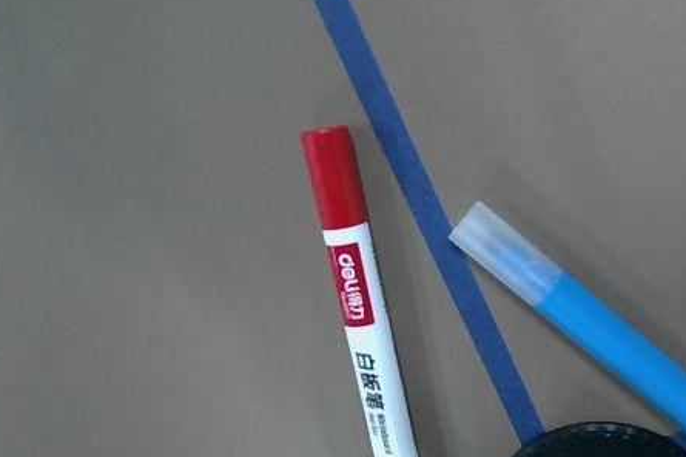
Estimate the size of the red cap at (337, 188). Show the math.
Real size ≈ 3.0 cm
Endpoints: (324, 129), (345, 225)
Apparent size = √((345 − 324)² + (225 − 129)²) = 98 px
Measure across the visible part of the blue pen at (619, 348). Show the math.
Real size ≈ 1.4 cm
Endpoints: (606, 366), (634, 331)
Apparent size = √((634 − 606)² + (366 − 331)²) = 45 px
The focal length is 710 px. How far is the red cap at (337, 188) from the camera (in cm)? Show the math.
Depth = focal length × real size ÷ apparent size = 710 × 3.0 ÷ 98 = 21.7 cm
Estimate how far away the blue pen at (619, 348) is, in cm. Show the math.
Depth = focal length × real size ÷ apparent size = 710 × 1.4 ÷ 45 = 22.1 cm
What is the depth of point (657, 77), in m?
0.206
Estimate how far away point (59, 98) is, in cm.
23.9
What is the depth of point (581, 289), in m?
0.225
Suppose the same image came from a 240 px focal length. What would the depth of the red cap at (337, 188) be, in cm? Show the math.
Depth = focal length × real size ÷ apparent size = 240 × 3.0 ÷ 98 = 7.3 cm
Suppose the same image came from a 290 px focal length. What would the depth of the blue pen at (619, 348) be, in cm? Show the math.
Depth = focal length × real size ÷ apparent size = 290 × 1.4 ÷ 45 = 9.0 cm
